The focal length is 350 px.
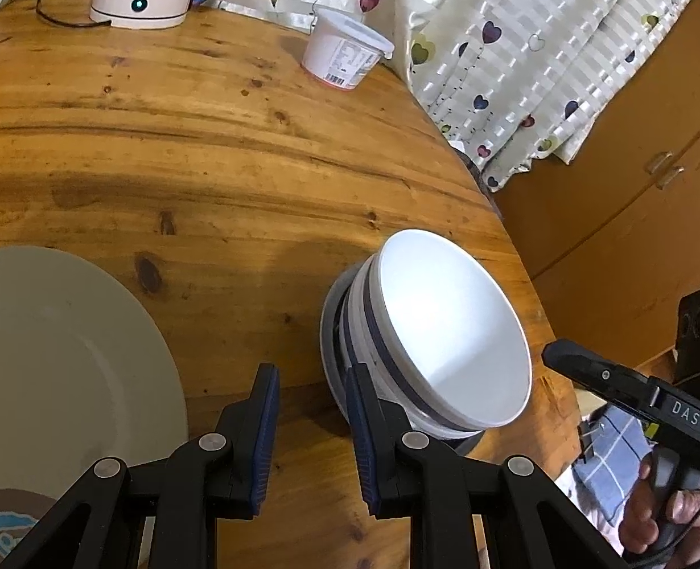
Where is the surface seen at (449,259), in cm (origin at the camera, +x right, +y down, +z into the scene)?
(5.8, -1.4, 19.6)

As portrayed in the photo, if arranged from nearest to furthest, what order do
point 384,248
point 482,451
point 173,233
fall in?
1. point 384,248
2. point 173,233
3. point 482,451

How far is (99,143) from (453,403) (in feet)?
0.895

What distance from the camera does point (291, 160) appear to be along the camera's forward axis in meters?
0.286

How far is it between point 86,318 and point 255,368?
0.093m

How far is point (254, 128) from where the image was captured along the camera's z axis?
0.285 metres

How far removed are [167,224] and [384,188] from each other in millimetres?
217

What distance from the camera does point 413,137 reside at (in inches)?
18.34

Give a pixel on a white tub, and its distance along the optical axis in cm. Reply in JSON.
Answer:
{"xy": [346, 51], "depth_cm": 37.6}

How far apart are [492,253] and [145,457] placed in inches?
15.83

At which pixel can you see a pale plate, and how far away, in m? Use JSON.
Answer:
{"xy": [28, 388], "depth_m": 0.091}

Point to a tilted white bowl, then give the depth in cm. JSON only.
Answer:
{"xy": [448, 337], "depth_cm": 17.7}

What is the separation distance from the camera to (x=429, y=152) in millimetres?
464

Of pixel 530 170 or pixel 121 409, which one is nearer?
pixel 121 409

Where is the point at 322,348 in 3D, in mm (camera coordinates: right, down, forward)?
(-13, 30, 161)

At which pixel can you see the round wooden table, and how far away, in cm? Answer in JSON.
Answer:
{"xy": [197, 149], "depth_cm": 23.6}

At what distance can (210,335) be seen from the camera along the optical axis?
0.571ft

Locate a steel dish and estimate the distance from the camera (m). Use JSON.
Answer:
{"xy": [331, 359], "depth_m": 0.159}

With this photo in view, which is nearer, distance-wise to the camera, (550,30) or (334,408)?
(334,408)

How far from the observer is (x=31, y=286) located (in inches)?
4.07

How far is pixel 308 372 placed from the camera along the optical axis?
0.642 feet

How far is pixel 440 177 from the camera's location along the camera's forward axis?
435 millimetres
